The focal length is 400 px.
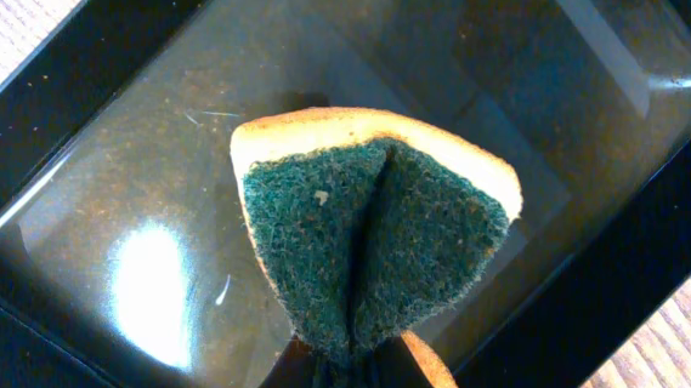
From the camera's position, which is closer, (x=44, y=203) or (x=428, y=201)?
(x=428, y=201)

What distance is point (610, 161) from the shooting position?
0.163 meters

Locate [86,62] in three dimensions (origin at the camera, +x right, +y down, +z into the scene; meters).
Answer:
(-0.072, -0.037, 0.109)

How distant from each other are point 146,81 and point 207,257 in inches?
2.57

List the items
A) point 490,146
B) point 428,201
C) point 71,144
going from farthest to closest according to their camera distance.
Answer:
point 490,146
point 71,144
point 428,201

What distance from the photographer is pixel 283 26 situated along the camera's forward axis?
0.136 meters

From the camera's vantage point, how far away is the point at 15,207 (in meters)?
0.132

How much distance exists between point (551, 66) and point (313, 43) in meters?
0.093

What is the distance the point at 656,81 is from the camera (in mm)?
160

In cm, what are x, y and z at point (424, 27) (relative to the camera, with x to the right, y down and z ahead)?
(2.9, -6.1, 14.3)

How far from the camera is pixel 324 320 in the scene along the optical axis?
0.231 feet

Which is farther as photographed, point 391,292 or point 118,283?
point 118,283

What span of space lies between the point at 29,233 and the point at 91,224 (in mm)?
20

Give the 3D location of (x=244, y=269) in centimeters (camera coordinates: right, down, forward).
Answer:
(-3.8, 2.9, 14.9)

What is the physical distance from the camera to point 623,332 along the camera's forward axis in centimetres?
13.5

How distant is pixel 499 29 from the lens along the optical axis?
148 mm

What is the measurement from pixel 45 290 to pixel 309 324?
4.79 inches

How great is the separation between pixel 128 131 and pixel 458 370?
160 millimetres

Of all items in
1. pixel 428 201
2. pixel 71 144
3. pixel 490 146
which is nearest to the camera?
pixel 428 201

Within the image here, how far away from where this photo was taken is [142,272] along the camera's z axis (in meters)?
0.143

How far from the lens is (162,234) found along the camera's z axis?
0.465 ft

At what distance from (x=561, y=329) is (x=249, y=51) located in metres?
0.155

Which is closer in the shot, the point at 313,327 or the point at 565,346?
the point at 313,327
